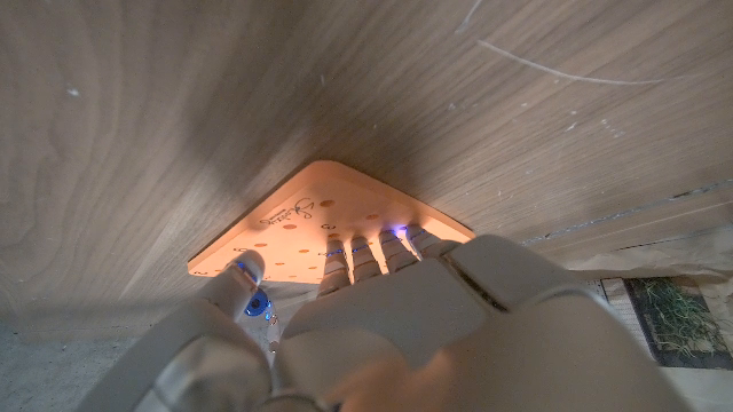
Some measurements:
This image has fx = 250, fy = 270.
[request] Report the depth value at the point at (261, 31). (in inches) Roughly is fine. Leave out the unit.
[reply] 3
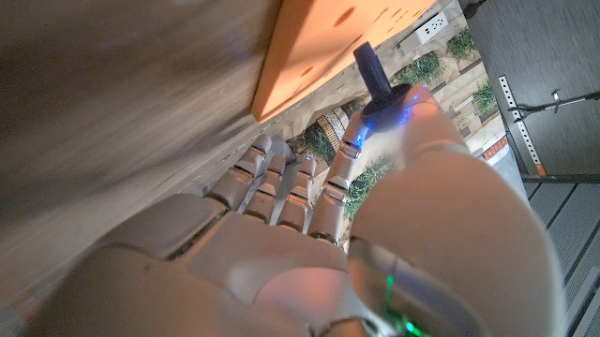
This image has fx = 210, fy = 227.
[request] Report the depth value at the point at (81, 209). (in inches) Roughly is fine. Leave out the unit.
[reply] 4
